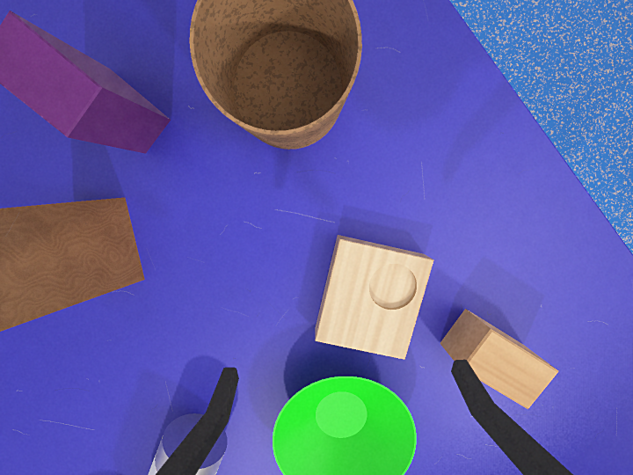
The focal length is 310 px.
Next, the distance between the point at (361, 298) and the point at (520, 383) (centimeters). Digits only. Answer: 11
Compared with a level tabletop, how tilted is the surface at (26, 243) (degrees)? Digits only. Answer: 66
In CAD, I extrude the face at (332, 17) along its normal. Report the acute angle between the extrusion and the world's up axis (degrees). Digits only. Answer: 88
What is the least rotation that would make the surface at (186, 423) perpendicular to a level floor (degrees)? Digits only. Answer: 0
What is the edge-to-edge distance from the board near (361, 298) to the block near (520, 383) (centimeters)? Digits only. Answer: 3
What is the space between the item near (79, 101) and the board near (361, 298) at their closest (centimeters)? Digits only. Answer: 13
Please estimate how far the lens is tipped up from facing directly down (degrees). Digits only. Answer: 9
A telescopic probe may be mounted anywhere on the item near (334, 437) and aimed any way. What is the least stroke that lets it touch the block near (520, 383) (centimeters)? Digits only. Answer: 4
